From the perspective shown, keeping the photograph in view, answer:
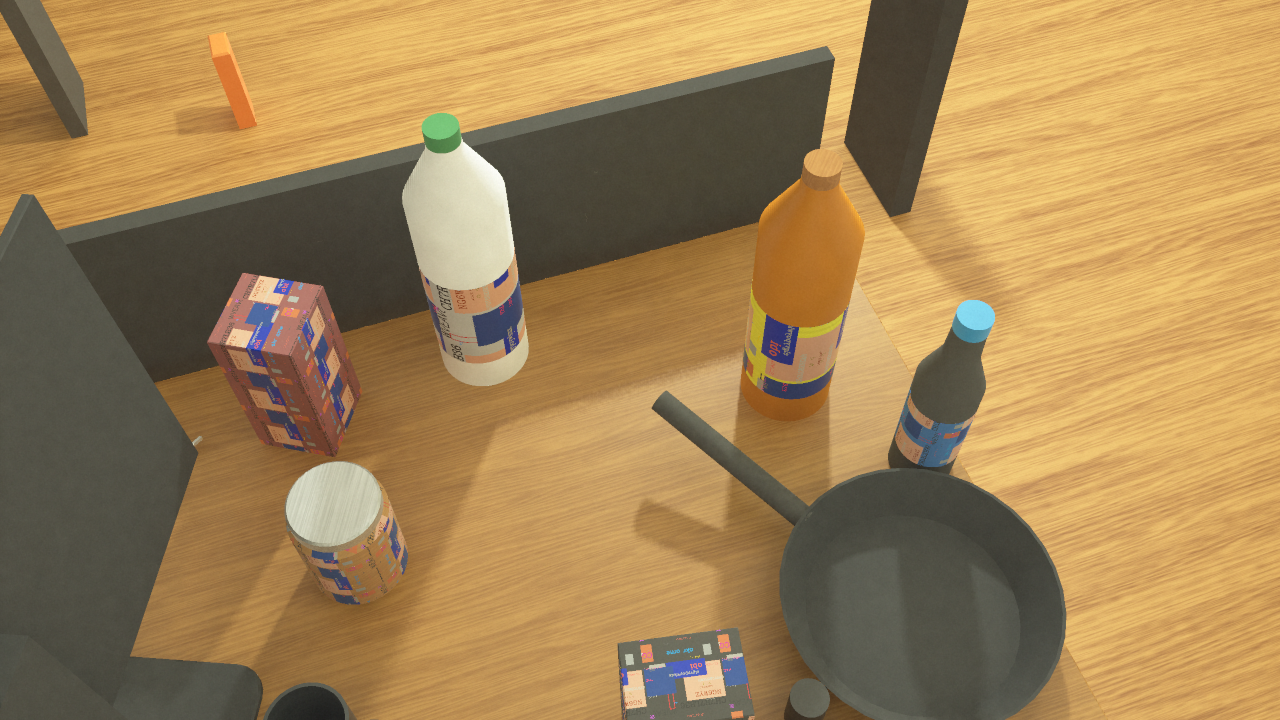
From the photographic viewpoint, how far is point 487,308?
105.7cm

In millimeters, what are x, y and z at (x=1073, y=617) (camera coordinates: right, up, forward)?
(723, -429, 1934)

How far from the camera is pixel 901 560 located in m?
1.042

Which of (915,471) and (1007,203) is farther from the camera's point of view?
(1007,203)

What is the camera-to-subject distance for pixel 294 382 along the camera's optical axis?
1005mm

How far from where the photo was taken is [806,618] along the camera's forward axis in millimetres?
1010

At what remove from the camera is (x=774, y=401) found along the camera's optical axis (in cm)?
110.6

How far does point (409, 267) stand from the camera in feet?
3.923

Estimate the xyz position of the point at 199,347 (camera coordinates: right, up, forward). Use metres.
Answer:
(-0.451, 0.013, 1.188)

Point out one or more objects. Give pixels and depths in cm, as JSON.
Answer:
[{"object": "bottle", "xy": [466, 256], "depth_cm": 99.2}, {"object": "pan", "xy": [908, 588], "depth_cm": 102.6}]

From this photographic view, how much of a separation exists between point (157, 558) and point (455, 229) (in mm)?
362

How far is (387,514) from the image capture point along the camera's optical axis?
3.168ft

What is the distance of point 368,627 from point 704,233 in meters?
0.572

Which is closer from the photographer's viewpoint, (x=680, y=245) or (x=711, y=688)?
(x=711, y=688)

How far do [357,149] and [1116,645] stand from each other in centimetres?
181.0

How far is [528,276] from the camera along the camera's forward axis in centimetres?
127.0

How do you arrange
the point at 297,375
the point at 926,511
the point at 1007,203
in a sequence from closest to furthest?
1. the point at 297,375
2. the point at 926,511
3. the point at 1007,203

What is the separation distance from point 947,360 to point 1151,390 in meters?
1.429
